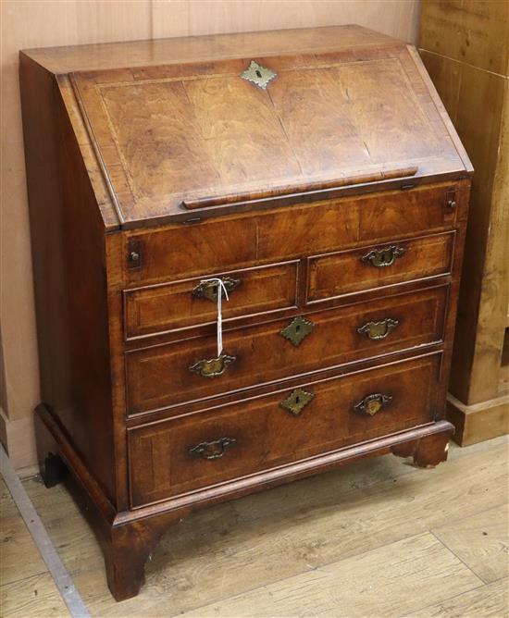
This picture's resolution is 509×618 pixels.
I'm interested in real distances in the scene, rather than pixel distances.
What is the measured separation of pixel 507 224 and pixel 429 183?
464mm

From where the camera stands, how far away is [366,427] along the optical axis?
2.46m

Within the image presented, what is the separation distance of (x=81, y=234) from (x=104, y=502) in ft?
2.08

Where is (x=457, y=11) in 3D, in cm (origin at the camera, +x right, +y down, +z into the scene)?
(53, -78, 252)

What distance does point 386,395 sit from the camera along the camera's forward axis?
2.45 m

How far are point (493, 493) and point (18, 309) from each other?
54.4 inches

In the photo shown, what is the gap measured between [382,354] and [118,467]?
2.33 feet

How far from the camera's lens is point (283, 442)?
2.35 m

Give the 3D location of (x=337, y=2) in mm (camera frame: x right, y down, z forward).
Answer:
(221, -818, 2553)

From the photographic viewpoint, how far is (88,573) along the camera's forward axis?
91.5 inches

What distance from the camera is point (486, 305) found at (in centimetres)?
267

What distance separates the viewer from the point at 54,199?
2180 mm

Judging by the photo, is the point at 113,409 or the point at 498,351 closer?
the point at 113,409

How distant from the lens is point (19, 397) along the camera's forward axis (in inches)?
102

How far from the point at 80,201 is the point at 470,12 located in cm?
116

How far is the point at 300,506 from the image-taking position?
257 centimetres

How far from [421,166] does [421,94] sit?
0.21m

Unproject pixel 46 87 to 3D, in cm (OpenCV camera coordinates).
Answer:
(-45, -48, 206)

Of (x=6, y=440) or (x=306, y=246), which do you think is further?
(x=6, y=440)

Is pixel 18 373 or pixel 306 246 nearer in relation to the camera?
pixel 306 246

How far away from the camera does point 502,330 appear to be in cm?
274
